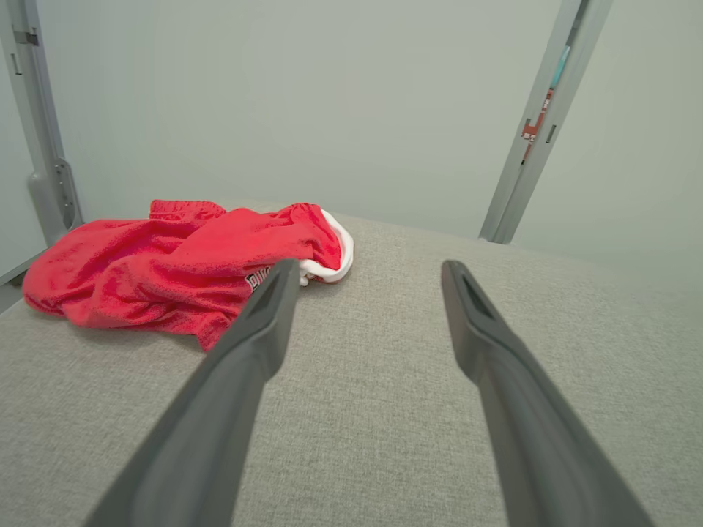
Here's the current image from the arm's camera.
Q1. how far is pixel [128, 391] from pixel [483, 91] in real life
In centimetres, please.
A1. Somewhere around 68.7 centimeters.

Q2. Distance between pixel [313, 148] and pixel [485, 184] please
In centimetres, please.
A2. Roughly 36.1 centimeters in a straight line.

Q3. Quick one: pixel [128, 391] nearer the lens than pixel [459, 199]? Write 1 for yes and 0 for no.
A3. 1

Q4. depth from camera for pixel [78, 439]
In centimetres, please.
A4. Maybe 19.4 centimeters.

